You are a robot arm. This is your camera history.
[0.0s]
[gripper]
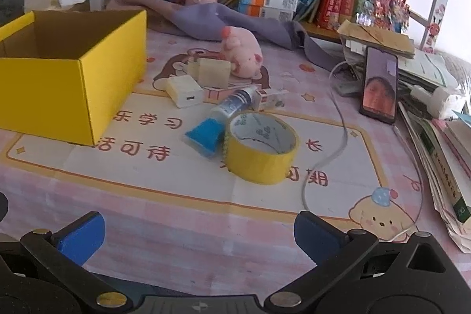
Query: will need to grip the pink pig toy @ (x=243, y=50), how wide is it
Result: ~75 mm.
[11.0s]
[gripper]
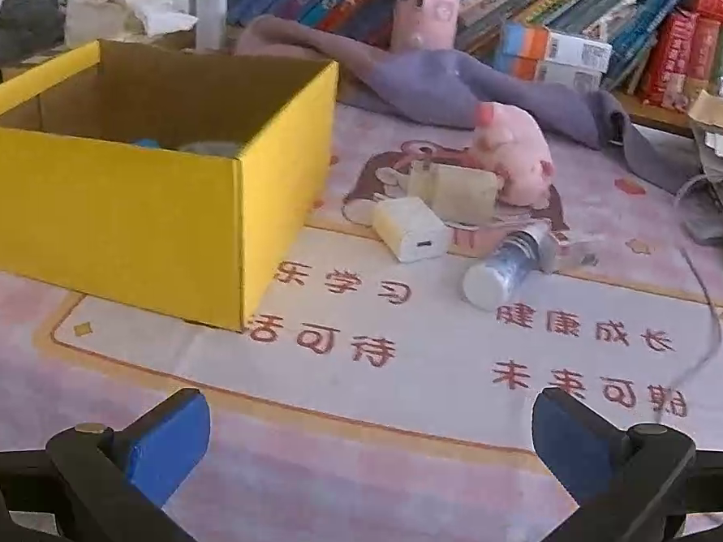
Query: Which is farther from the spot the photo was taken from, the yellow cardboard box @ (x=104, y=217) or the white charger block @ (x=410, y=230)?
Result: The white charger block.
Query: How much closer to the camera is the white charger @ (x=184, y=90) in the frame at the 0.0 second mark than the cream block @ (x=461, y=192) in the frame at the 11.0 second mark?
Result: 76 mm.
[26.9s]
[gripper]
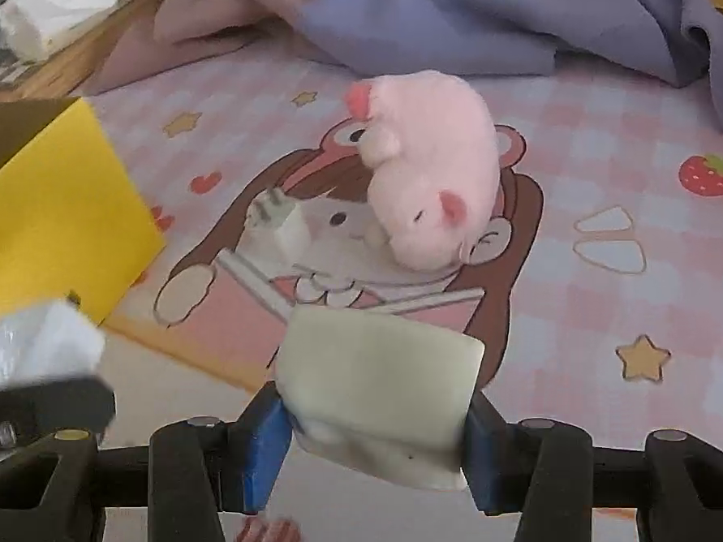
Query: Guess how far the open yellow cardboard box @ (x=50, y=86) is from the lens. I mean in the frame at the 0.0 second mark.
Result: ~302 mm.
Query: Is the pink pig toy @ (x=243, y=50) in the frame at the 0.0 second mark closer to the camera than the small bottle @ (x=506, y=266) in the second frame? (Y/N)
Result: N.
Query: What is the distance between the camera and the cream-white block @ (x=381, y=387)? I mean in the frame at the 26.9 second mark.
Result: ~110 mm.
